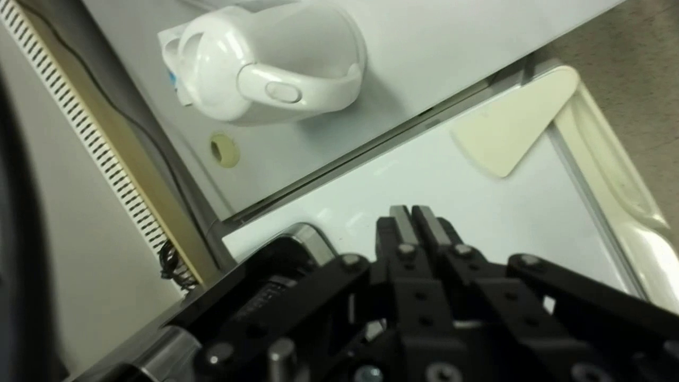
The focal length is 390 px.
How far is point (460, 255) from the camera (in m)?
0.126
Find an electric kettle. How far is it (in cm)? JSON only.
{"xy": [304, 48], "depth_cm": 47.1}
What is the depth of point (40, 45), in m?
0.654
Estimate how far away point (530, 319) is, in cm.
9.0
